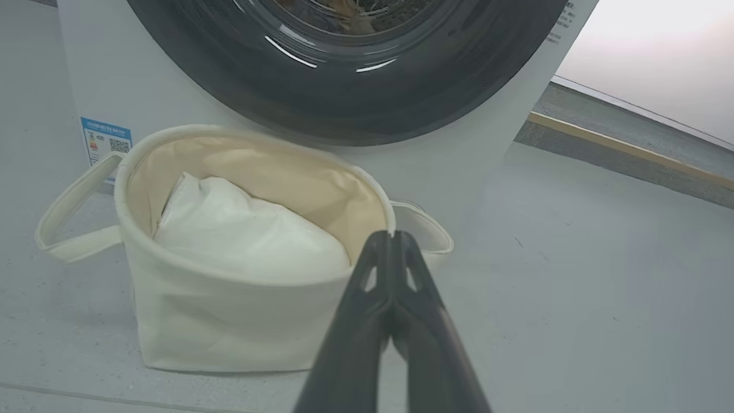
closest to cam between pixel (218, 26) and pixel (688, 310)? pixel (218, 26)
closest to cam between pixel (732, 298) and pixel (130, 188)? pixel (130, 188)
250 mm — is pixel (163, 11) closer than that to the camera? no
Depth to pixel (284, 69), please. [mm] 470
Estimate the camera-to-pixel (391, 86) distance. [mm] 474
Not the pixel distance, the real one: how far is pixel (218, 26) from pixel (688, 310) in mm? 1143
